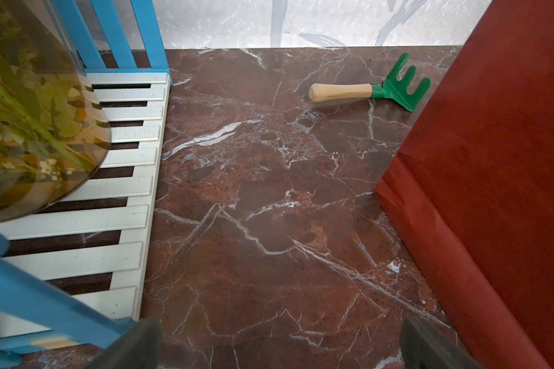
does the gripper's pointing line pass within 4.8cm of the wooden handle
No
